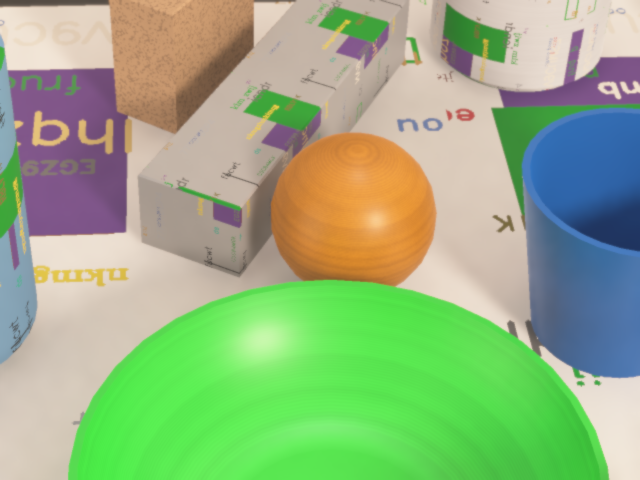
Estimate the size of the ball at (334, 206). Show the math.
True size ~ 6.5 cm
Edges: (271, 202), (436, 213)
Size in the image = sqrt((436 - 271)**2 + (213 - 202)**2) = 165 px
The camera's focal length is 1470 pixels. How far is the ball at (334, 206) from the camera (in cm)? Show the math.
Distance from the camera = focal length * true size / size in the image = 1470 * 6.5 / 165 = 57.9 cm
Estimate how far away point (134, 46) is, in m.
0.66
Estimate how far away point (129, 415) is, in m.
0.51
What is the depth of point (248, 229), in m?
0.60
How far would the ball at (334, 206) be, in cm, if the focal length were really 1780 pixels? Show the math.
Distance from the camera = focal length * true size / size in the image = 1780 * 6.5 / 165 = 70.1 cm
